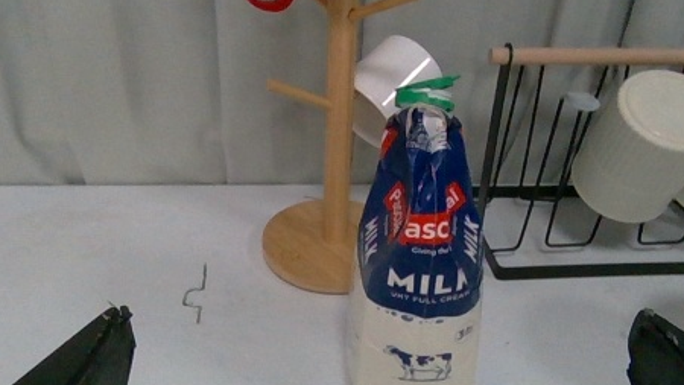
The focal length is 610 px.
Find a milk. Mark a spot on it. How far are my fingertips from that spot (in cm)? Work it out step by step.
Where the fingertips would meet: pixel (367, 314), depth ~ 10.2 cm
Milk: pixel (420, 268), depth ~ 30.0 cm
Forward = object depth - fingertip depth = 30.0 - 10.2 = 19.8 cm
Right of the fingertips ~ 4.3 cm
Down from the fingertips ~ 1.9 cm
Total distance = sqrt(forward**2 + right**2 + down**2) = sqrt(19.8**2 + 4.3**2 + 1.9**2) = 20.4 cm
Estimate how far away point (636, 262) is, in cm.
52.5
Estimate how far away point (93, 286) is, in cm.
48.8
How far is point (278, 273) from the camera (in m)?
0.50
